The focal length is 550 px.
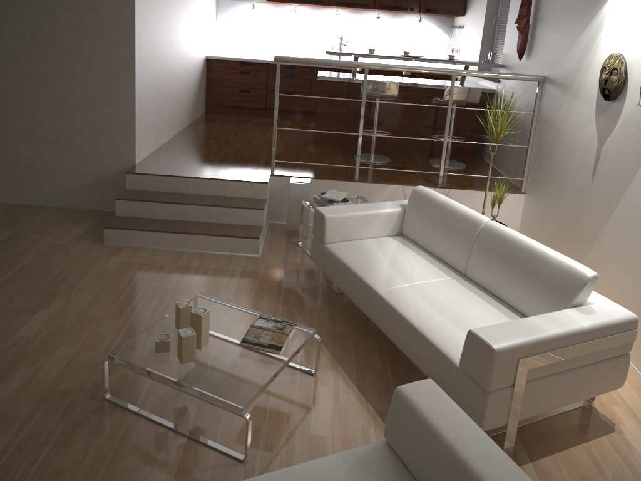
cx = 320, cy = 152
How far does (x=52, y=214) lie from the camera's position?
4.79 meters

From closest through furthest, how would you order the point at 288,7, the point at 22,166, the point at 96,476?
the point at 96,476
the point at 22,166
the point at 288,7

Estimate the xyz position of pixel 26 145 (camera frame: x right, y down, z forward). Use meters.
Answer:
(-2.60, -0.06, 4.84)

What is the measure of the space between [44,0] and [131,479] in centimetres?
384

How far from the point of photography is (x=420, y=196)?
3.75 meters

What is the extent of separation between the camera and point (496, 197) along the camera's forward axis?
14.1 ft

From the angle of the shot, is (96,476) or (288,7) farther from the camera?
(288,7)

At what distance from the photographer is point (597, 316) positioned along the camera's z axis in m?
2.51

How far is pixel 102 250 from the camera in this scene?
13.6 feet

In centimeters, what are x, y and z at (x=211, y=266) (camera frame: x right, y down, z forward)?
(-80, 84, 403)

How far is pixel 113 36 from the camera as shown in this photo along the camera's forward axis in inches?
182

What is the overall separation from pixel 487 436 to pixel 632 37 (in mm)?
2740

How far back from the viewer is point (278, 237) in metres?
4.67

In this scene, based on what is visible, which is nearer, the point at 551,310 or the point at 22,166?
the point at 551,310

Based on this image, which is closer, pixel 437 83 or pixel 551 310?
pixel 551 310

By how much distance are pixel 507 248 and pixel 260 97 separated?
5231 mm

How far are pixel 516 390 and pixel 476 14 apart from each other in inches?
216

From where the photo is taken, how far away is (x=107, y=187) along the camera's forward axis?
4928 mm

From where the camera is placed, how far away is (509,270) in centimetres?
295

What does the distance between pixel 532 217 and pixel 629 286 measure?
150 cm

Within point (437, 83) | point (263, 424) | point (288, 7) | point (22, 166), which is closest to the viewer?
point (263, 424)

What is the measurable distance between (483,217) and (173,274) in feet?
7.05

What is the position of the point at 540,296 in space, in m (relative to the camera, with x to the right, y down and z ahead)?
(1.11, 0.72, 2.76)
